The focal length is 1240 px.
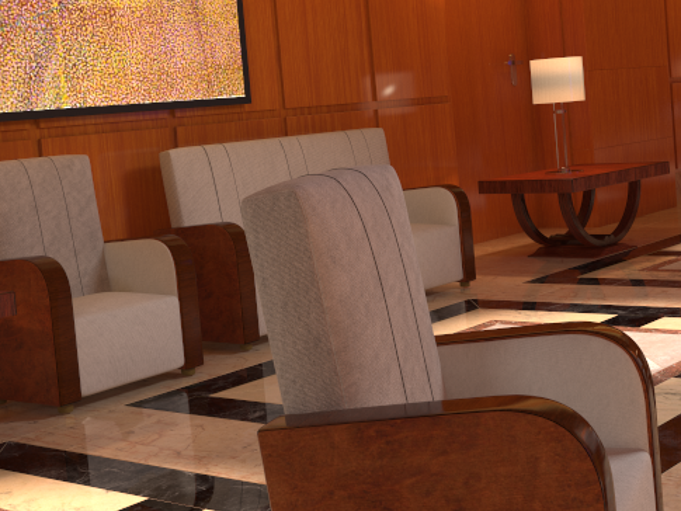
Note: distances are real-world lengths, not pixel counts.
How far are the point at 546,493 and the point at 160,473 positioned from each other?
224cm

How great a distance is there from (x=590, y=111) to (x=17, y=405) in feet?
17.7

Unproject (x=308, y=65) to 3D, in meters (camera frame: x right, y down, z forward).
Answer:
(-0.18, -1.09, 7.12)

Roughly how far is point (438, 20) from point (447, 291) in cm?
203

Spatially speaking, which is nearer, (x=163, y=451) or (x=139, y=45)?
(x=163, y=451)

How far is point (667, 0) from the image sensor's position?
34.3ft

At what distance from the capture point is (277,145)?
653cm

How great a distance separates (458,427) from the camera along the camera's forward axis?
1.96 metres

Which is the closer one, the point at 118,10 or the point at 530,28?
the point at 118,10

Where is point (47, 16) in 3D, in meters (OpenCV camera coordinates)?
(-1.33, -1.09, 5.76)

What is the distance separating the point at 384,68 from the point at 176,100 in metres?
1.73

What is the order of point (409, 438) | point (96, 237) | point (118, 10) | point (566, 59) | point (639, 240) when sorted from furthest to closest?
point (639, 240) > point (566, 59) > point (118, 10) > point (96, 237) > point (409, 438)

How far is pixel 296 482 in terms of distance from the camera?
2072 mm

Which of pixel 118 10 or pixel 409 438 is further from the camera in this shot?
pixel 118 10

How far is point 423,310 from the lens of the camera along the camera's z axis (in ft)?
8.20

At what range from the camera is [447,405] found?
202cm

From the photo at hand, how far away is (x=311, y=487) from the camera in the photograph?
6.77ft

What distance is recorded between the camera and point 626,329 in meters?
5.44

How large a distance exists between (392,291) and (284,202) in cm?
33

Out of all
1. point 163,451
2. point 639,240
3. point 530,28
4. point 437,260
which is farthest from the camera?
point 530,28

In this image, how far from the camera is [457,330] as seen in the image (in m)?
5.79

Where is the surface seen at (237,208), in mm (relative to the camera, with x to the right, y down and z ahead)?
(-503, -236, 6248)

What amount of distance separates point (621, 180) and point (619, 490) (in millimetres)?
5693
